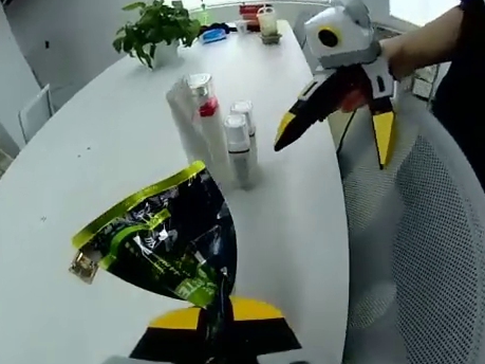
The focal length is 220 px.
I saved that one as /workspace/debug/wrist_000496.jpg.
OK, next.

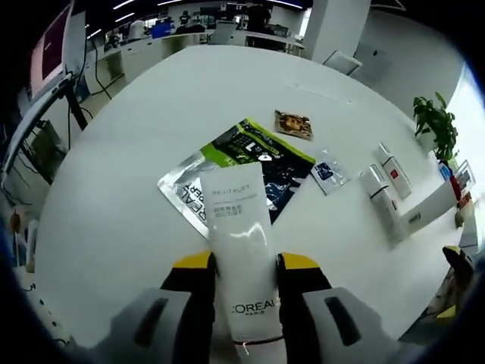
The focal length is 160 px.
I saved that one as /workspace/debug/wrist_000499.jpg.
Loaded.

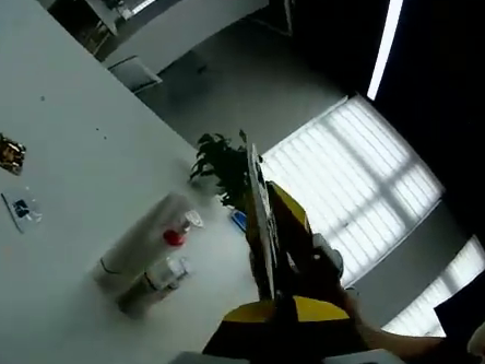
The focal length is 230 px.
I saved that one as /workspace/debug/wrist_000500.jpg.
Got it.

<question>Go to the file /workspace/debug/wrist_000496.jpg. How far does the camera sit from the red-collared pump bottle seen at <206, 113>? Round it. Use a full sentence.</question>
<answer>The distance from the camera to the red-collared pump bottle seen at <206, 113> comes out to 11 inches.</answer>
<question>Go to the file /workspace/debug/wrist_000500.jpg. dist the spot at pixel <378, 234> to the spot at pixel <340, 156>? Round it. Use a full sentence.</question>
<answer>The distance of the spot at pixel <378, 234> from the spot at pixel <340, 156> is about 39 inches.</answer>
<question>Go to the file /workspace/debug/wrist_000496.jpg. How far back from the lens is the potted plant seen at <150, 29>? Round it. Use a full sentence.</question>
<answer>The potted plant seen at <150, 29> is at a depth of 27 inches.</answer>
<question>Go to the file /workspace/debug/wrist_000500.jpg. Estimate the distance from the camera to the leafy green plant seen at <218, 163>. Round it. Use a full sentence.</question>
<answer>From the lens, the leafy green plant seen at <218, 163> is about 40 inches away.</answer>
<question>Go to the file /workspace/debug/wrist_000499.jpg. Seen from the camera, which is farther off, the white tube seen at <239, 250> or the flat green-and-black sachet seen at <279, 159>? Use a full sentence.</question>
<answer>In terms of distance to the camera, between the white tube seen at <239, 250> and the flat green-and-black sachet seen at <279, 159> the larger belongs to the flat green-and-black sachet.</answer>
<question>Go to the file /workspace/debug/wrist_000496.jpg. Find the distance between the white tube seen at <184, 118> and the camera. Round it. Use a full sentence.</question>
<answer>Along the camera's viewing axis, the white tube seen at <184, 118> is 9 inches out.</answer>
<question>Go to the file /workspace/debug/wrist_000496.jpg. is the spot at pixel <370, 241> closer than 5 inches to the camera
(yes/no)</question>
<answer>no</answer>
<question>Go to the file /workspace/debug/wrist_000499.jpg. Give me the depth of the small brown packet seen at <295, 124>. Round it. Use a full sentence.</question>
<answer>The small brown packet seen at <295, 124> is at a depth of 10 inches.</answer>
